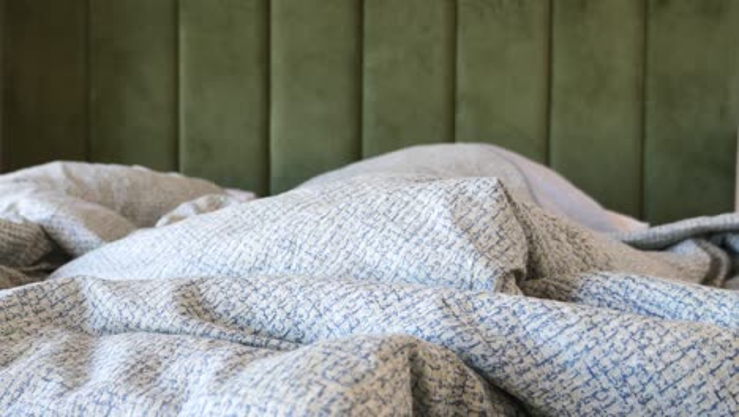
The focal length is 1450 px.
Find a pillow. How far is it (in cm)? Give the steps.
Location: (495, 166)
Opposite edges: (311, 179), (646, 226)
Size in pixels = sqrt((646 - 311)**2 + (226 - 179)**2) = 338 px
Real size ~ 58.0 cm
Depth = focal length * real size / size in pixels = 1450 * 58.0 / 338 = 248.8 cm
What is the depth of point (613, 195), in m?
2.902
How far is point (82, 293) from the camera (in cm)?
150.0
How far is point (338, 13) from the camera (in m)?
2.856
